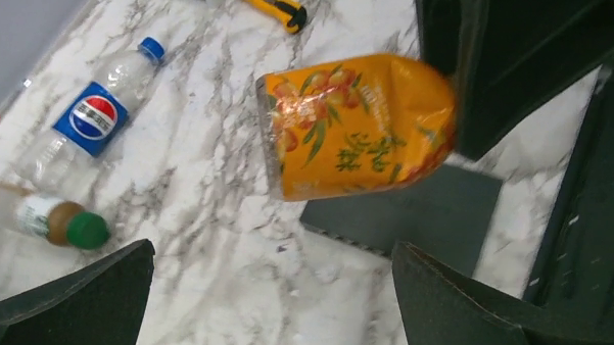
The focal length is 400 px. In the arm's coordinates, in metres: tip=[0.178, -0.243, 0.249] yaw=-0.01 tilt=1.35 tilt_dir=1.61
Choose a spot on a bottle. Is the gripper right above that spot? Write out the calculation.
Bottle: pixel (11, 206)
Spot straight below the gripper: (343, 339)
Error right in the picture ≈ -0.356 m
Error up in the picture ≈ 0.145 m
Picture right, in the arm's axes = (cos(yaw), sin(yaw)) = (cos(-0.01), sin(-0.01)) = (1.000, -0.010)
Picture up, in the arm's axes = (-sin(yaw), cos(yaw)) = (0.010, 1.000)
Move = error right · picture right + error up · picture up = -0.356 · (1.000, -0.010) + 0.145 · (0.010, 1.000) = (-0.355, 0.149) m
New position = tip + move = (0.178, -0.243) + (-0.355, 0.149) = (-0.177, -0.094) m
Distance to move = √((-0.355)² + 0.149²) = 0.385 m
Lined up (within 0.02 m)? 0.385 ≥ 0.02, so no
